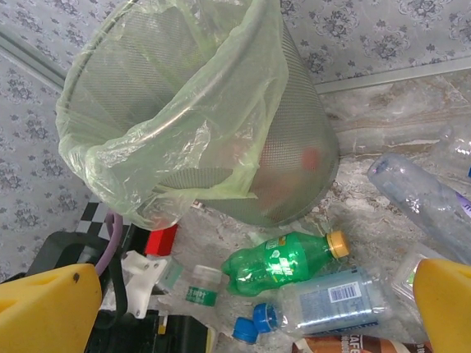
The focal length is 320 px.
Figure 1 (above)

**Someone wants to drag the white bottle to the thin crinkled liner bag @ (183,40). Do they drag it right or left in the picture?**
left

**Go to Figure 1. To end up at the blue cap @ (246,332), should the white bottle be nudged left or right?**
left

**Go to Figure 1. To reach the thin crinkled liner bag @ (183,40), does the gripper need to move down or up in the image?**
up

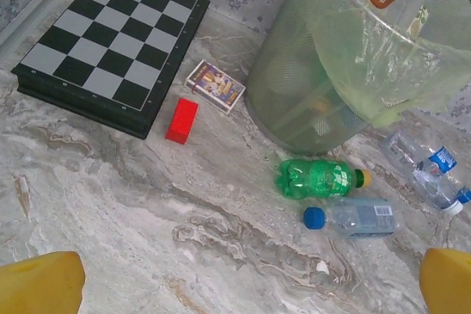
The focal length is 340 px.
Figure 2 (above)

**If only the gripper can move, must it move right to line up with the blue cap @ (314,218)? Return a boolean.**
true

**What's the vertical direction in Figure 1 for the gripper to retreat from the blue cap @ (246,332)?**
up

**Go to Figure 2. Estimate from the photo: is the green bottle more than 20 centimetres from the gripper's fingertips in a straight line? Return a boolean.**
true

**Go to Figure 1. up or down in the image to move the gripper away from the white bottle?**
up

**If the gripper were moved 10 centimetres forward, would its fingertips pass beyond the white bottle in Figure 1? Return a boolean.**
false

